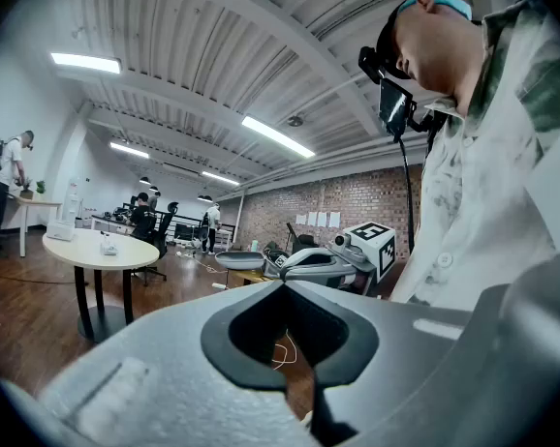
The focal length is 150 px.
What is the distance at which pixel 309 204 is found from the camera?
3.174m

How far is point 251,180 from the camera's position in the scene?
450.9cm

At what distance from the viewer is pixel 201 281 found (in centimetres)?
233.7

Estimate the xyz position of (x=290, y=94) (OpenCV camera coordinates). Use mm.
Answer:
(139, -1748, 1554)

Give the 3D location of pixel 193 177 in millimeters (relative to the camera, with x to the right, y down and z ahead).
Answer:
(-3226, -1667, 4798)

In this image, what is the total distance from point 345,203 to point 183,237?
5.215 metres

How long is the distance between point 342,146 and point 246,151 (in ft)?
7.693

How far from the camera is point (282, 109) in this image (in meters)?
1.881

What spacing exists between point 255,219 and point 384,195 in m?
3.942

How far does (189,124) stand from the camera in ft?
7.986

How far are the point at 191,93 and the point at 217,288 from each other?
315.6cm

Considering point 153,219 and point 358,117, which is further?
point 153,219

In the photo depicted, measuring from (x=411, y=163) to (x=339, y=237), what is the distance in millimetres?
2510

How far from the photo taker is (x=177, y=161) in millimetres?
4179

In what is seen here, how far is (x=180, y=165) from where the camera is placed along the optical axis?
14.008 feet

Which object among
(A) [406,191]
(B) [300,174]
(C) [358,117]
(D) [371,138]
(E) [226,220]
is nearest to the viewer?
(C) [358,117]

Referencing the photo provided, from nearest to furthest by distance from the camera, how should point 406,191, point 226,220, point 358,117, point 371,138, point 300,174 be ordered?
1. point 358,117
2. point 406,191
3. point 371,138
4. point 300,174
5. point 226,220

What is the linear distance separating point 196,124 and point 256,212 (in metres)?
3.239

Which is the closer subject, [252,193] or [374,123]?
[374,123]

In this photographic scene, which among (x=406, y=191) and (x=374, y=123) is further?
(x=406, y=191)

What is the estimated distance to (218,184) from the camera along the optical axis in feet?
16.773

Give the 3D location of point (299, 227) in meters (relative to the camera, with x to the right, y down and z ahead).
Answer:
(0.448, 0.101, 3.283)

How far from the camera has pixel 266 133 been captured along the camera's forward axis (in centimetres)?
169.6
